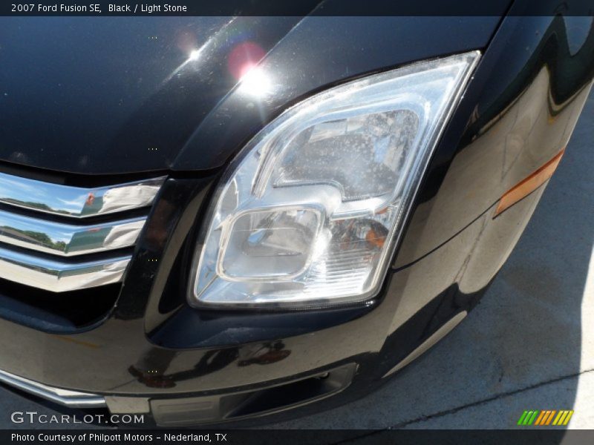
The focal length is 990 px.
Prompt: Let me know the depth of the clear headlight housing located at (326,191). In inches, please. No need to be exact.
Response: about 49 inches

